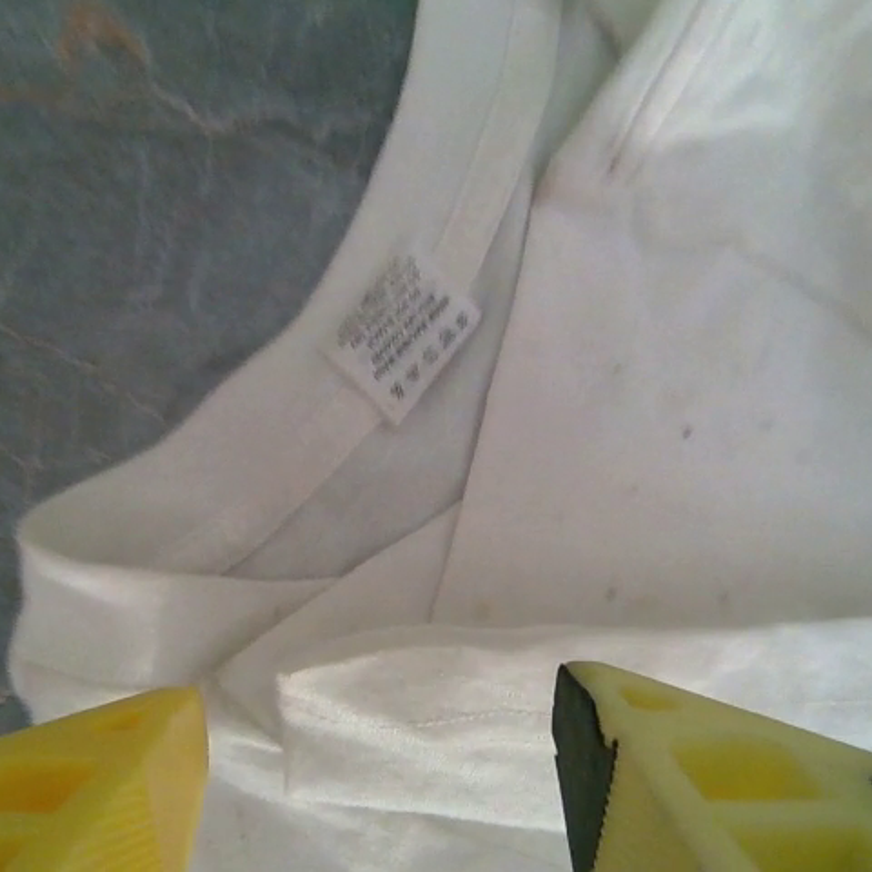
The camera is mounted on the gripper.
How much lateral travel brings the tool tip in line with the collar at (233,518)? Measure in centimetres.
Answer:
3.0 cm to the left
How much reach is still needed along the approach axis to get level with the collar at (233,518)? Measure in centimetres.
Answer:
5.7 cm
